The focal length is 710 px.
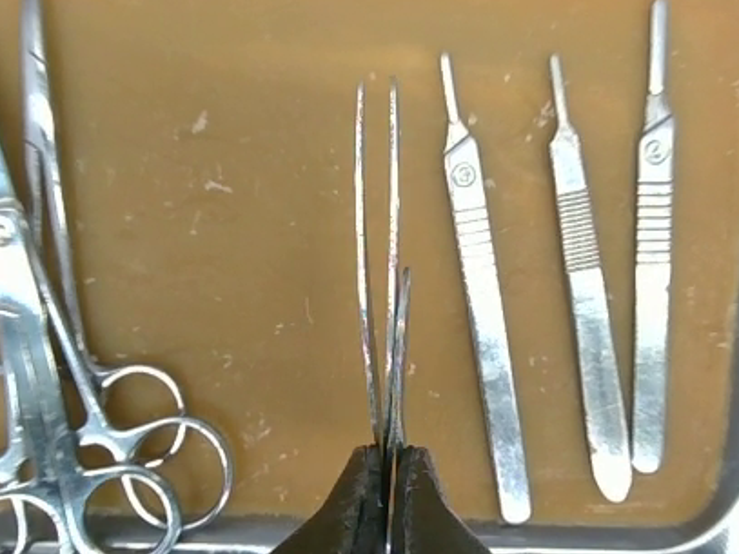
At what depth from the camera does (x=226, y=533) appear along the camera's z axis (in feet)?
0.622

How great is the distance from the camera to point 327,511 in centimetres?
10.4

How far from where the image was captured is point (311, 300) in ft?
0.615

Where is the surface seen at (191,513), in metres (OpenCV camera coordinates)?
(-0.048, 0.064, 0.192)

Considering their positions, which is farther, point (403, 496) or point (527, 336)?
point (527, 336)

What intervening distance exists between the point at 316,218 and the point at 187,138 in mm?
37

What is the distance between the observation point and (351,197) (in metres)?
0.185

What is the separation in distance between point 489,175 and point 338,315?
53mm

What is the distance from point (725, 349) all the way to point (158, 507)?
160mm

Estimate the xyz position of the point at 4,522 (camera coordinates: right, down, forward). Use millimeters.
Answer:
(-95, 64, 188)

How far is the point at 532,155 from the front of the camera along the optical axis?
18.3 cm

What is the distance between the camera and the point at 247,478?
192 mm

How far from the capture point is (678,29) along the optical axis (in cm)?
17.8

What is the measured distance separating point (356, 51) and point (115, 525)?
0.454ft

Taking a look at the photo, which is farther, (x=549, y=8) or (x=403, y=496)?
(x=549, y=8)

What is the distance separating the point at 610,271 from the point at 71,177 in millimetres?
140

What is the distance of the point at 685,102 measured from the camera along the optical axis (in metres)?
0.180

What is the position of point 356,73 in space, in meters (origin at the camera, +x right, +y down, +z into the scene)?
(-0.003, -0.050, 0.182)

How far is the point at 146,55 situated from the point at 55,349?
0.077 meters

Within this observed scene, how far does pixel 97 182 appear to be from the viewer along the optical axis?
186 millimetres

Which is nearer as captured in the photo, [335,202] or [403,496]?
[403,496]
